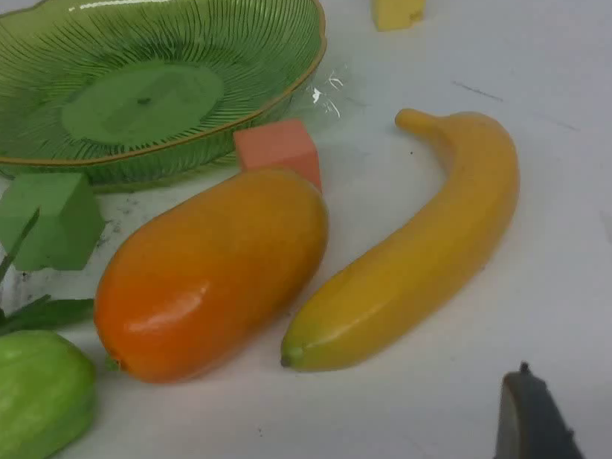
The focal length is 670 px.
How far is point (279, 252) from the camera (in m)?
0.265
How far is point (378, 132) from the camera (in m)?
0.397
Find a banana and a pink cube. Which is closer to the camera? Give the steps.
Banana: at (396, 284), depth ≈ 26.7 cm
Pink cube: at (274, 144), depth ≈ 33.3 cm
Compare the depths: 26.7 < 33.3
Closer to the camera: banana
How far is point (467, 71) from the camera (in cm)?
43.9
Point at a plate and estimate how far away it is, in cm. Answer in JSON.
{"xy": [105, 83], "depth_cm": 46.2}
